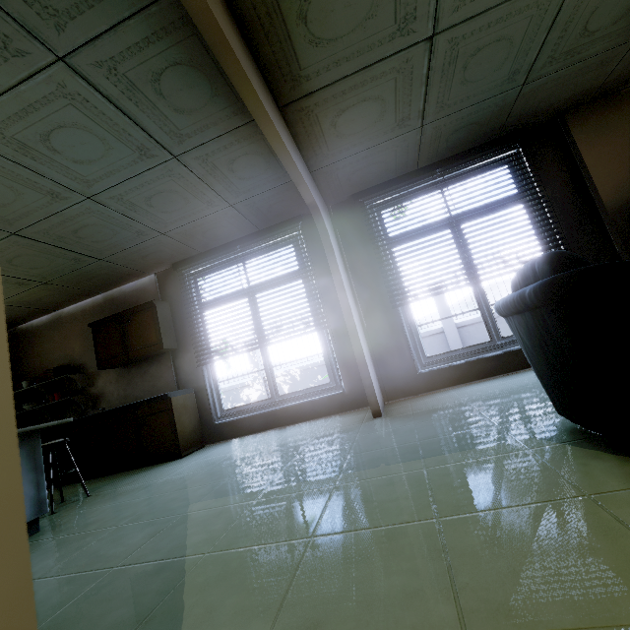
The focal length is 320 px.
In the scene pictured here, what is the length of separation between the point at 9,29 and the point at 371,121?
262 centimetres

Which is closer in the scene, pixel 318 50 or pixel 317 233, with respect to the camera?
pixel 318 50

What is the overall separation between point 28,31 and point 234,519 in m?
2.87

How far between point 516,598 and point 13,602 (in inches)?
38.9

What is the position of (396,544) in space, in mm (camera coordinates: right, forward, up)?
(279, 1083, -790)

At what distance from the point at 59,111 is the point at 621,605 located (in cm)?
350

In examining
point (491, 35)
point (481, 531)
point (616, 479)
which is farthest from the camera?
point (491, 35)

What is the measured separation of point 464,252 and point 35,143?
14.0 feet

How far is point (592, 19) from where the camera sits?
2602 mm

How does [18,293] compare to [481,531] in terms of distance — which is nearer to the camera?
[481,531]

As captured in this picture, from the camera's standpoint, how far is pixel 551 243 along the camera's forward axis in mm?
3715

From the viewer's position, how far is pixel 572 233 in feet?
12.1

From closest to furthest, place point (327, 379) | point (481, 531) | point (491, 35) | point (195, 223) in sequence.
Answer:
point (481, 531) → point (491, 35) → point (195, 223) → point (327, 379)

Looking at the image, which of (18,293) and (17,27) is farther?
(18,293)

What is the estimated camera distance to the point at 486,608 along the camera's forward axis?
2.45 feet

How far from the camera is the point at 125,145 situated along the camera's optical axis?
2592mm

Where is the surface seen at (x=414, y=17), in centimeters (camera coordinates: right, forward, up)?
(70, 220, 208)

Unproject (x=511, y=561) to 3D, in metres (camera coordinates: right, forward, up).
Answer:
(0.54, 0.87, -0.68)

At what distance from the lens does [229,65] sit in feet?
5.63

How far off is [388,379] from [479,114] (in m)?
3.18

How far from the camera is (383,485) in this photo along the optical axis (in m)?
1.58

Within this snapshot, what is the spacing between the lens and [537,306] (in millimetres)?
1381

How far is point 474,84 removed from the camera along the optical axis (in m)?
2.96
